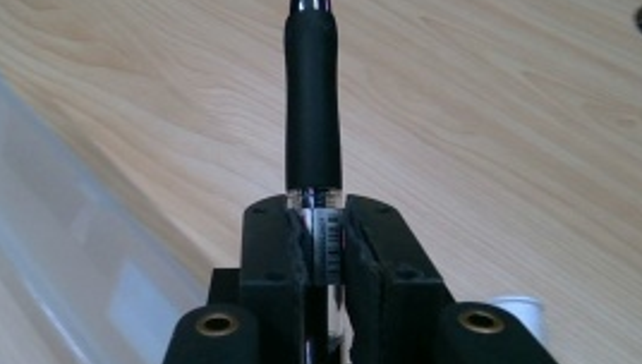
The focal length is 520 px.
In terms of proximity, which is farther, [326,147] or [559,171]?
[559,171]

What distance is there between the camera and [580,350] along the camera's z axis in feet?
0.755

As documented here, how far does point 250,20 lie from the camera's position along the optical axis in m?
0.353

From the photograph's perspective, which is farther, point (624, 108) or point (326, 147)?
point (624, 108)

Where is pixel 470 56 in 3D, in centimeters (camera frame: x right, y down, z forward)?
(9.1, -7.7, 33.4)

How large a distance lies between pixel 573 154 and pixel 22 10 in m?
0.372

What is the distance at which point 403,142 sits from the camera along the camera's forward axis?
294mm

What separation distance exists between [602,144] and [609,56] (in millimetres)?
73

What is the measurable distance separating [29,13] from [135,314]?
254 mm

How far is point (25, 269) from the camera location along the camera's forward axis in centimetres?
24.3

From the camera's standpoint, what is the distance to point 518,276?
9.84 inches

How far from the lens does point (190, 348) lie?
0.062m

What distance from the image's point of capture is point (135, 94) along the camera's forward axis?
0.313m

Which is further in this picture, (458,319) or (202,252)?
(202,252)

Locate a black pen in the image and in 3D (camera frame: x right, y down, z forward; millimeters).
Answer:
[312, 68], at (-2, -22, 104)

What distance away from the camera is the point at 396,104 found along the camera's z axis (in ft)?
1.020

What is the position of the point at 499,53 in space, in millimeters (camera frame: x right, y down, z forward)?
(109, -79, 335)

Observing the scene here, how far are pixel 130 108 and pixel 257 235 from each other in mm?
249
